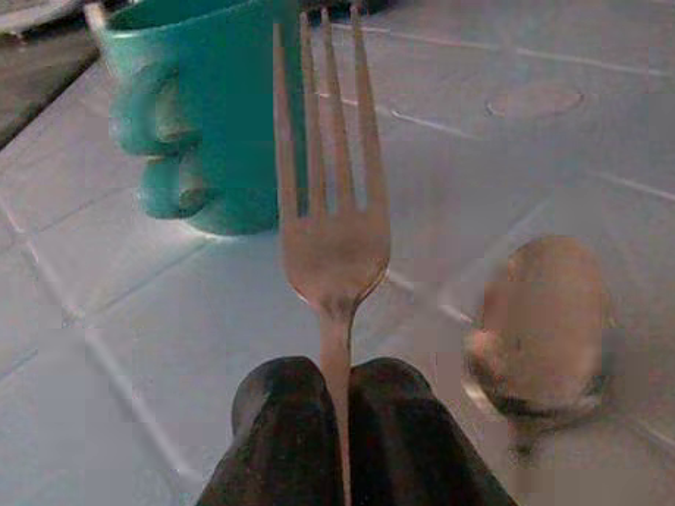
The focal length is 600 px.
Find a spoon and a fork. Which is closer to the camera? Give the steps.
Spoon: pixel (536, 332), depth ~ 16.2 cm
Fork: pixel (329, 222), depth ~ 12.4 cm
Depths: 12.4 < 16.2
Answer: fork
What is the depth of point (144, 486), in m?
0.169
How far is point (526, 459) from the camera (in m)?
0.149
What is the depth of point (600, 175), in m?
0.241
